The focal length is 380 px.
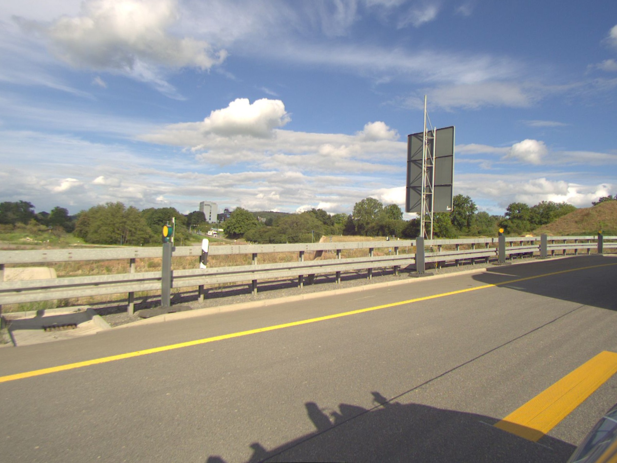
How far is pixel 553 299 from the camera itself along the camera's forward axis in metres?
8.18

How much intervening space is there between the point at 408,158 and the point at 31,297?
12.9 metres

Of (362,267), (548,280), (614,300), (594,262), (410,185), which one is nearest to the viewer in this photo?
(614,300)

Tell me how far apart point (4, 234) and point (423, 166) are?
94.1 m

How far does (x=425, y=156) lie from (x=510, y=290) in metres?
6.56

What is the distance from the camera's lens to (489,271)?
1351cm

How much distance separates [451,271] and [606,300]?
505 centimetres

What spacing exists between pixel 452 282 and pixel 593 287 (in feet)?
11.0

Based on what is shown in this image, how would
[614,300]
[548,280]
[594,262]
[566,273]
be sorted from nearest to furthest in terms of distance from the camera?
[614,300] → [548,280] → [566,273] → [594,262]

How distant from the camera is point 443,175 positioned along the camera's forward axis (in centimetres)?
1404

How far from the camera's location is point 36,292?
5619mm

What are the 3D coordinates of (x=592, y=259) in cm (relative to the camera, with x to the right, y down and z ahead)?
(1419, 132, 1911)

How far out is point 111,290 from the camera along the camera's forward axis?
622 centimetres

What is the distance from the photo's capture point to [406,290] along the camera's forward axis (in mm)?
9367

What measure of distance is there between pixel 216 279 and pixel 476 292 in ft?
19.8

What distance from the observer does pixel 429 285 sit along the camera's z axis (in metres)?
10.3

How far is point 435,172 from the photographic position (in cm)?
1420

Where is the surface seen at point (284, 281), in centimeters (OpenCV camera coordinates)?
(-64, 129, 1023)

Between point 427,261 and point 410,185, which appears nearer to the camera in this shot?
point 427,261

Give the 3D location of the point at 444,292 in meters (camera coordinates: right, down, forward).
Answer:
(3.23, 1.39, 9.09)

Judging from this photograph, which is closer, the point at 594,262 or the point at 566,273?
the point at 566,273

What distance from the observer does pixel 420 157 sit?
14816 millimetres

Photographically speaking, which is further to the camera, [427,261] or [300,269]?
[427,261]
